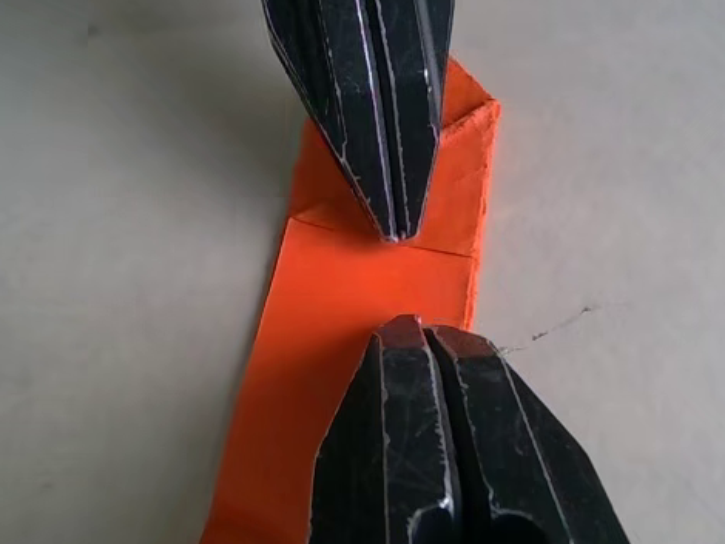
Of the strip located at 352,287 and the spot at pixel 539,26, which sits deeper in the scene? Reply in plain English.
the spot at pixel 539,26

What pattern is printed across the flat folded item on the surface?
None; it's plain.

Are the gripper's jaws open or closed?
Open

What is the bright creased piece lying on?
A plain grey surface

distance from camera to the spot at pixel 594,398? (in mm) Reply in plain English.
102 mm from the camera.

distance from camera to the spot at pixel 91,214? (in mm) Reply in plain English.
I'd say 118 mm.

